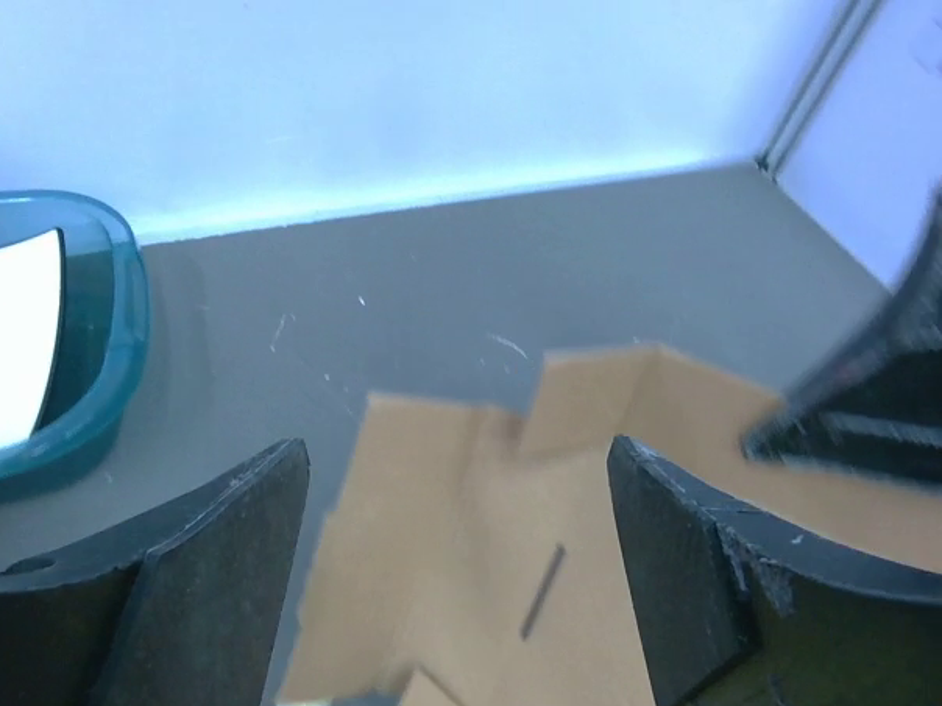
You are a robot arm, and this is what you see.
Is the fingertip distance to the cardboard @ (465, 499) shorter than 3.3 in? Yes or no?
no
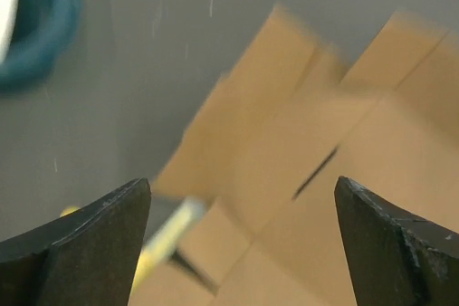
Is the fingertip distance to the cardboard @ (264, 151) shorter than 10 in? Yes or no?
yes
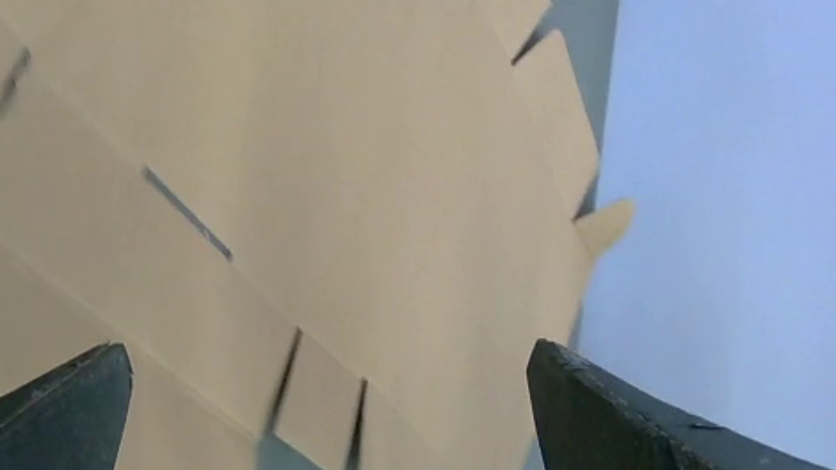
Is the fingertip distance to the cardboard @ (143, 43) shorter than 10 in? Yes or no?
yes
